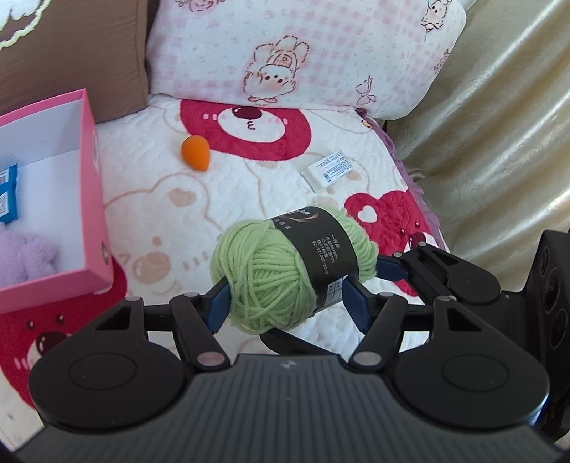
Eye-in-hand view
Camera-wise, the green yarn ball @ (x=281, y=271) or the small white labelled packet @ (x=330, y=169), which is closer?
1: the small white labelled packet 2: the green yarn ball
2: the green yarn ball
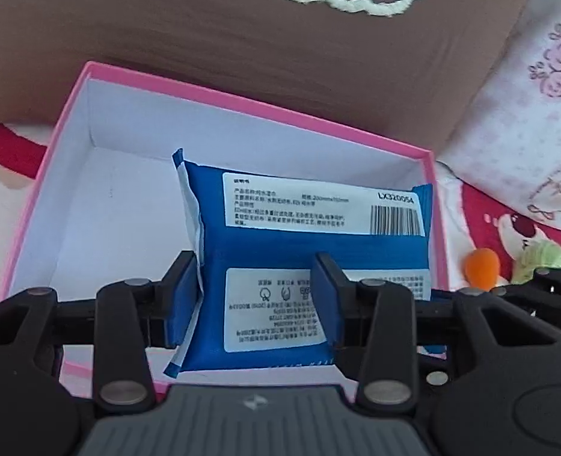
Camera-wise, the point at (x=495, y=112) or the blue pack @ (x=303, y=268), which is closer?
1: the point at (x=495, y=112) 2: the blue pack @ (x=303, y=268)
2: the blue pack @ (x=303, y=268)
